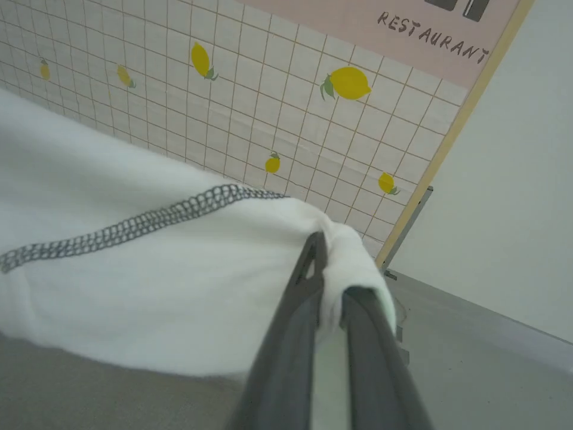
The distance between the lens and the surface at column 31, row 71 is 692 mm.
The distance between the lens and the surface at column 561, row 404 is 699 mm.
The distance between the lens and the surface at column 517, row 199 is 627 mm.
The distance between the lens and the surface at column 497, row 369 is 762 mm.
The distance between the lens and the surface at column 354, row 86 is 485 mm.
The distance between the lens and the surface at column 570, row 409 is 690 mm.
